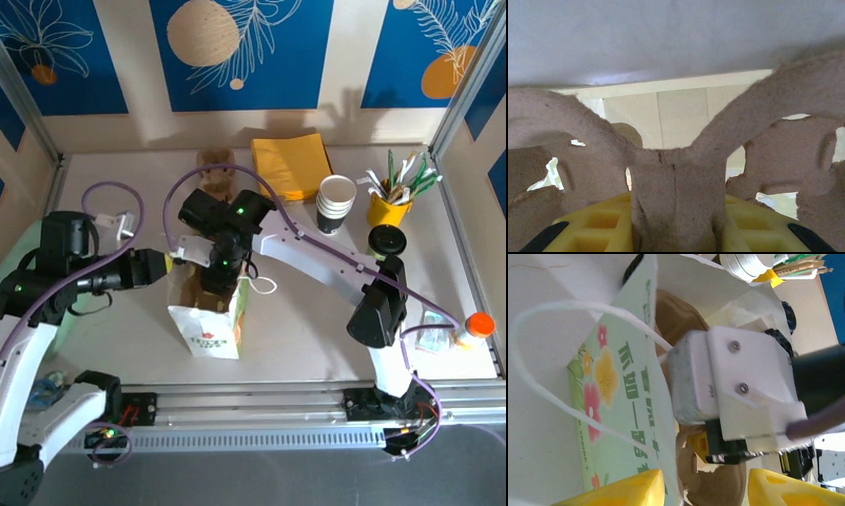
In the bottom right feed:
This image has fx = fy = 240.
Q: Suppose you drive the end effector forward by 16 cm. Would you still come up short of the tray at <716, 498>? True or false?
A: False
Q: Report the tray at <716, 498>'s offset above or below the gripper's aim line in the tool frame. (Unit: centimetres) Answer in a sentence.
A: The TCP, moving up or down in the tool frame to center on the tray at <716, 498>, needs to go 11.6 cm down.
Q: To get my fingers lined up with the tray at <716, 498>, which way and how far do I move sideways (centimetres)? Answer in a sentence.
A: The horizontal offset in the image from the tool tip to the tray at <716, 498> is 1.2 cm to the right.
